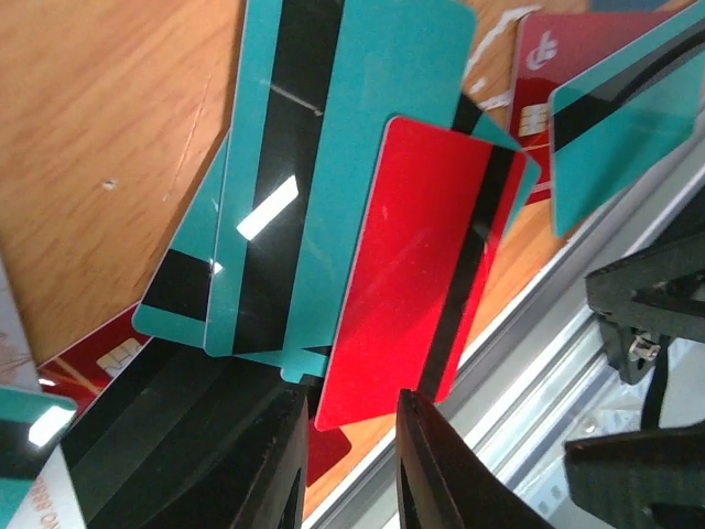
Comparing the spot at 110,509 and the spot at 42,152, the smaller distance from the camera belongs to the spot at 42,152.
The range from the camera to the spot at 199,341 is 0.094 meters.
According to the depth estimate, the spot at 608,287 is 0.149 meters from the camera.
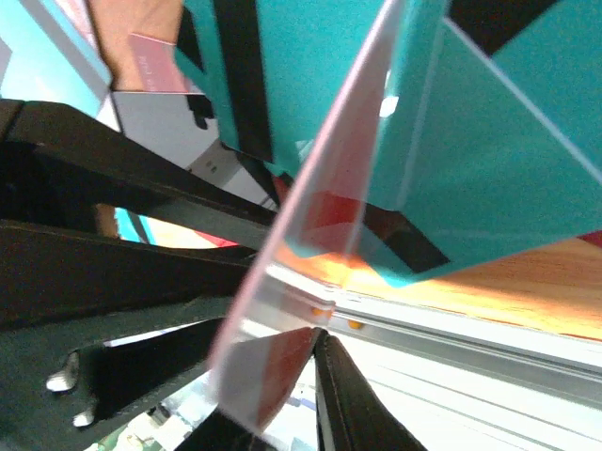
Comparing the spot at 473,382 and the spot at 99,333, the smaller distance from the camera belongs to the spot at 99,333.
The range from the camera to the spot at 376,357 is 0.143 meters.
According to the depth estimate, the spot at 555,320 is 0.081 meters from the camera.
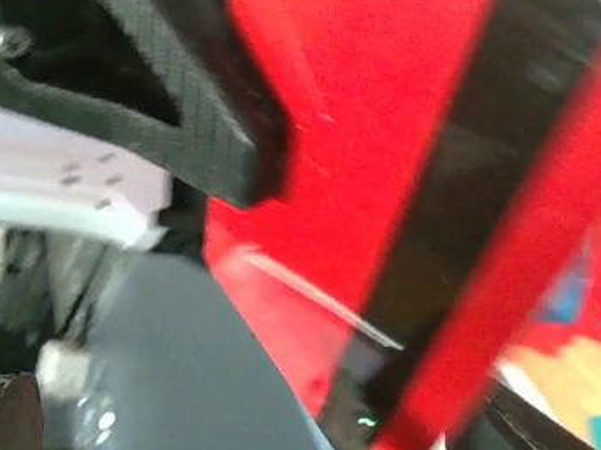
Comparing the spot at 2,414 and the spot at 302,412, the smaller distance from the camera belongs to the spot at 2,414.
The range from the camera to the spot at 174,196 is 0.477 meters.
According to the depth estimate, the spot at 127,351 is 0.855 meters from the camera.
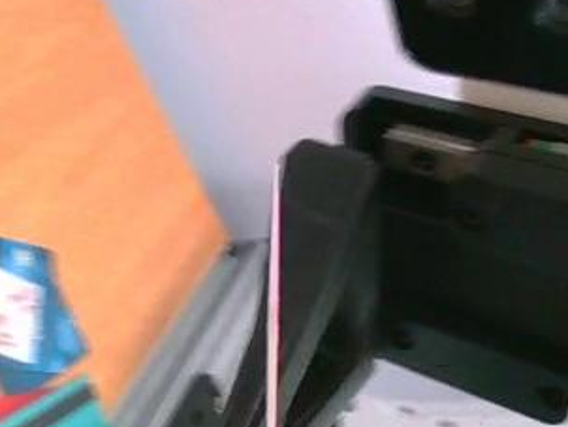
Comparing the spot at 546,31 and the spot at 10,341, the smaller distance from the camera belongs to the spot at 546,31.
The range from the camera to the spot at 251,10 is 0.667 meters.
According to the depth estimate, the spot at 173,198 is 0.657 meters from the camera.
